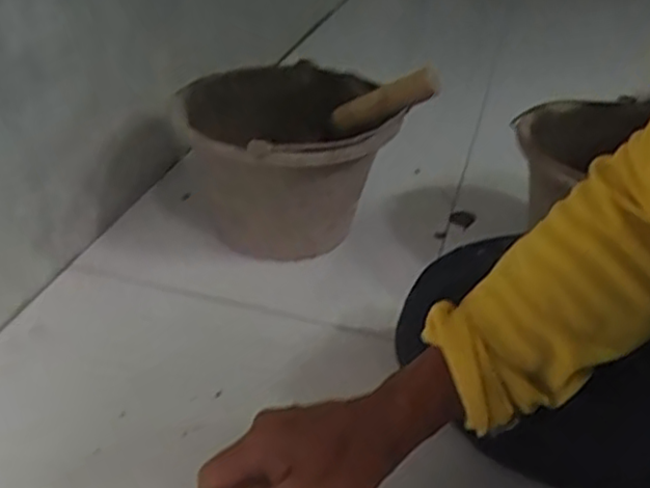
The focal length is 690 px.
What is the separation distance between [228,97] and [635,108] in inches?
19.37

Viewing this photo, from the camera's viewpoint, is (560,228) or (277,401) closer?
(560,228)

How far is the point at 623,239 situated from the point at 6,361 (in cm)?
56.0

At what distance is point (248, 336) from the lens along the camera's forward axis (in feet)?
2.26

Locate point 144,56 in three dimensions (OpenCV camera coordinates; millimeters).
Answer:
(-216, -224, 828)

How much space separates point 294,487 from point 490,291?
0.572 feet

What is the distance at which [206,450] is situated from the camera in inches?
23.33

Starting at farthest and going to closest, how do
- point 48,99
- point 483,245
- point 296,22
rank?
1. point 296,22
2. point 48,99
3. point 483,245

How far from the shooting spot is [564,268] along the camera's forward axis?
16.63 inches

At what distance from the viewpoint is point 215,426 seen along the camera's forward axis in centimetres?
60.7

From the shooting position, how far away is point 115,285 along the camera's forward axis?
784 millimetres

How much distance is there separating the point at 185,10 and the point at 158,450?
571mm

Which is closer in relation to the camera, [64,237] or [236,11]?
[64,237]

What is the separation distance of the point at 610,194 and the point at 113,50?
0.55m

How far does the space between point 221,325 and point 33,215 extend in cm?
21.7

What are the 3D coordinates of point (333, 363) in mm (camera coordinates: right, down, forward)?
(8, 115, 663)

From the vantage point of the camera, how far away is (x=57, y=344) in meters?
0.70

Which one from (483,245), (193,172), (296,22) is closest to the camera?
(483,245)

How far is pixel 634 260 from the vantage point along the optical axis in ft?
1.36

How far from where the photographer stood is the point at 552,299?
423 mm

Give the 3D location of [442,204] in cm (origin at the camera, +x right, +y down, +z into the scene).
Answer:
(15.7, -5.3, 91.9)

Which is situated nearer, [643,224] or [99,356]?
[643,224]

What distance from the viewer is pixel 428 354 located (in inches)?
18.03
